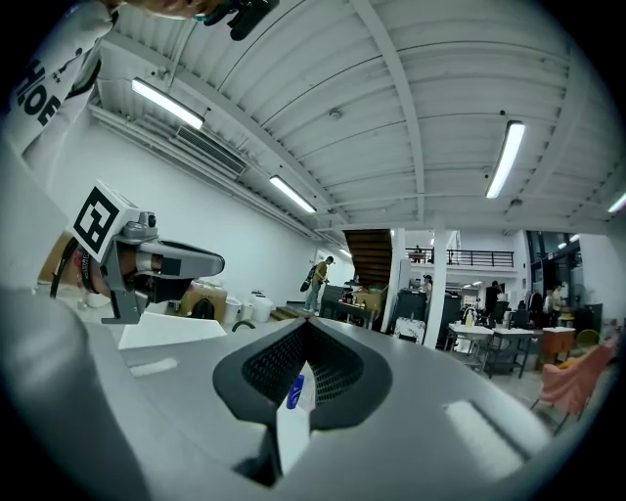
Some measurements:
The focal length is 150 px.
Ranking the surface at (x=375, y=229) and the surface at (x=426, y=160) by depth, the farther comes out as the surface at (x=375, y=229).
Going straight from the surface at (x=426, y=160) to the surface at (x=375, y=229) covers 2.25 meters.
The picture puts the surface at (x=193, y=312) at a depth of 1.56 meters.
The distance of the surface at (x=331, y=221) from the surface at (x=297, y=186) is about 1.49 meters.
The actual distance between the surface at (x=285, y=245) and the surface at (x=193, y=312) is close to 2.70 meters.
